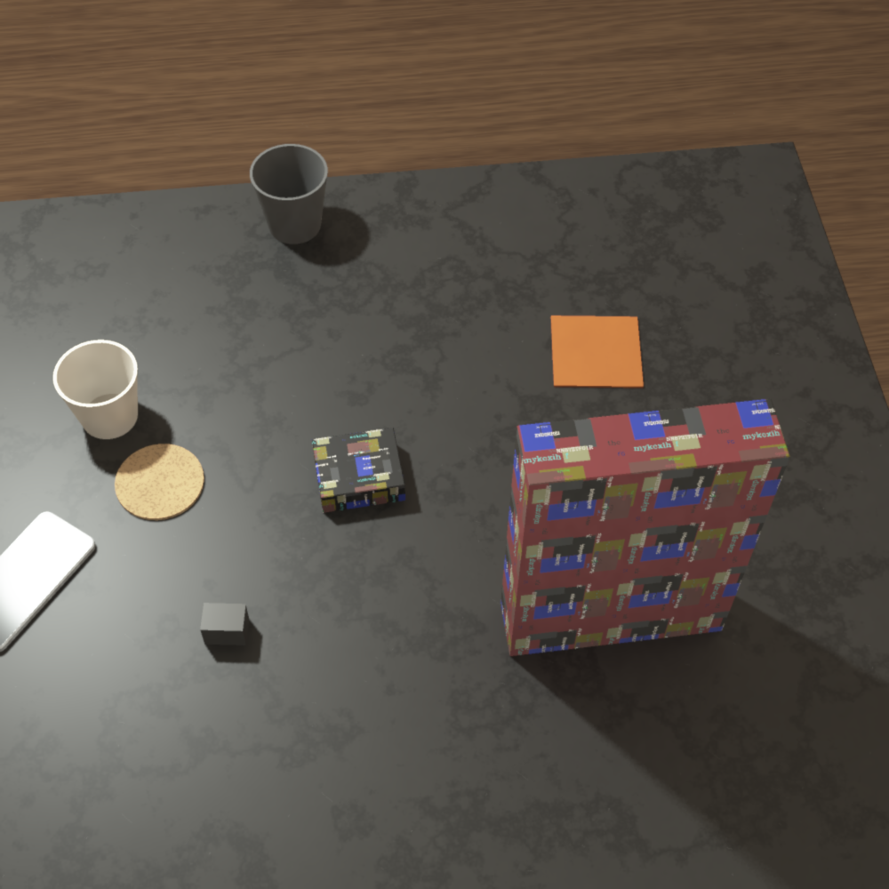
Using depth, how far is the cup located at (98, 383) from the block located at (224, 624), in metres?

0.32 m.

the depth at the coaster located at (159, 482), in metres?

1.41 m.

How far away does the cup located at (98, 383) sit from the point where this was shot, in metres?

1.45 m.

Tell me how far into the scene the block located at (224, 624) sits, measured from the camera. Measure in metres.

1.29 m.

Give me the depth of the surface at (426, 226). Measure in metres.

1.61 m.

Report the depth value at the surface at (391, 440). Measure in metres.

1.41 m.

